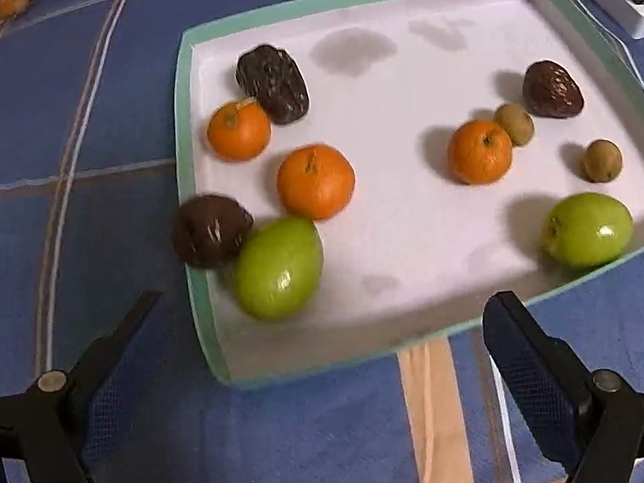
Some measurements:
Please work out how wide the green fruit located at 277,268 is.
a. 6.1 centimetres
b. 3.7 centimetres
b
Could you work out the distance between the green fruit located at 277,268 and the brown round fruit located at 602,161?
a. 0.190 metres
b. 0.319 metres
a
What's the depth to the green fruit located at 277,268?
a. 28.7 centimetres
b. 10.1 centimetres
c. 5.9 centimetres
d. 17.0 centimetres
d
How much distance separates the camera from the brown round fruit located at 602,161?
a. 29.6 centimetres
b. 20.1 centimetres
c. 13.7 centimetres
b
